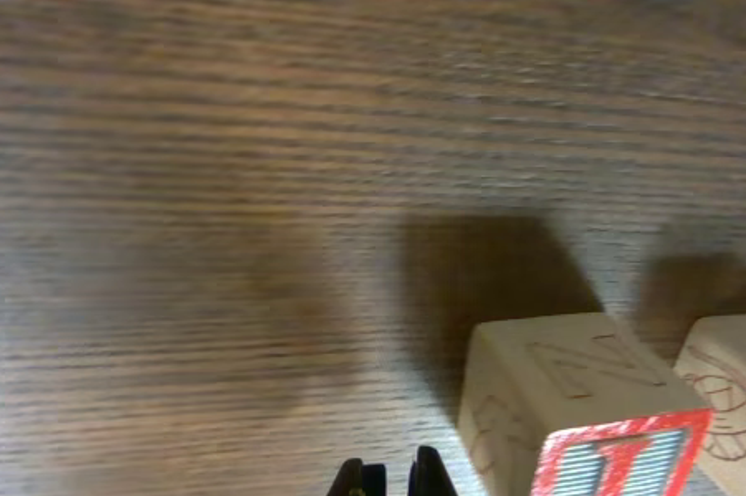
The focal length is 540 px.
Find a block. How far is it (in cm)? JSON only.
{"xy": [583, 417], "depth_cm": 8.1}
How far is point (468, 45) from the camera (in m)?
0.080
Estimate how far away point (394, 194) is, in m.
0.089
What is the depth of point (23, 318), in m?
0.086
